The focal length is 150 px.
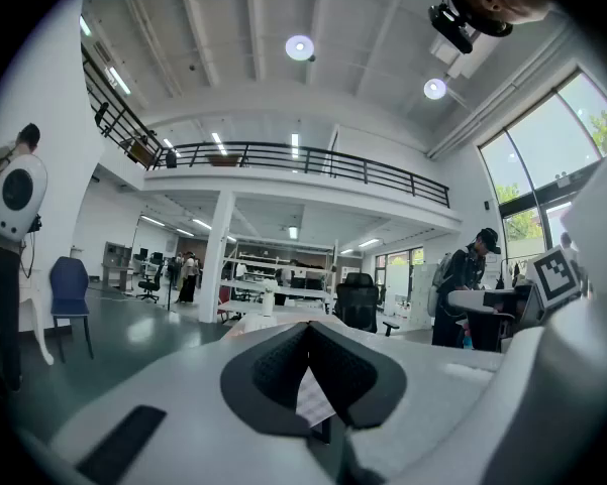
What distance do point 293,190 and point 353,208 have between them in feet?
3.760

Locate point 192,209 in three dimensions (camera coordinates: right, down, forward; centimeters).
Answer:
(-353.7, -106.3, 420.1)

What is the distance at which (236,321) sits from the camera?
110.89 inches

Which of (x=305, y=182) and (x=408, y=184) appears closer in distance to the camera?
(x=305, y=182)

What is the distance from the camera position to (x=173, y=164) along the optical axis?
9.584 ft

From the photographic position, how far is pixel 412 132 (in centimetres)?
315.6

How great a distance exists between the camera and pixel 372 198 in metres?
2.666

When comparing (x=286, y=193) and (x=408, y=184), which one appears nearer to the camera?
(x=286, y=193)

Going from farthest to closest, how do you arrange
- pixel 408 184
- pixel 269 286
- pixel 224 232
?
1. pixel 408 184
2. pixel 224 232
3. pixel 269 286

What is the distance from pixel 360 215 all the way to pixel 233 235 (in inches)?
108.87

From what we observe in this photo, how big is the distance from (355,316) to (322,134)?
19.660 ft

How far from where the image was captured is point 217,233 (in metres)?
2.389

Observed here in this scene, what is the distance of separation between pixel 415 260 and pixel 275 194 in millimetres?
4794

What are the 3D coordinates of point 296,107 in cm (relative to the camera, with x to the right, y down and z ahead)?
(-20.4, -356.5, 323.1)

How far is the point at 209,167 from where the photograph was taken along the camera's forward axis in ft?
8.280

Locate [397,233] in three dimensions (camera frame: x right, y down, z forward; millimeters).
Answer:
(2921, -286, 4278)

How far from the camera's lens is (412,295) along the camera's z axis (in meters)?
3.617

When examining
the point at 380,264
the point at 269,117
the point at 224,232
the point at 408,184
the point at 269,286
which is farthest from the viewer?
the point at 380,264

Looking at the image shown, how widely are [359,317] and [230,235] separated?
2347mm

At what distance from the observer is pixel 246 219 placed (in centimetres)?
472.0

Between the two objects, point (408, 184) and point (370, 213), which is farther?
point (408, 184)

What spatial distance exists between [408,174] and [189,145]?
5423mm

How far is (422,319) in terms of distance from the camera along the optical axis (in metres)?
3.049
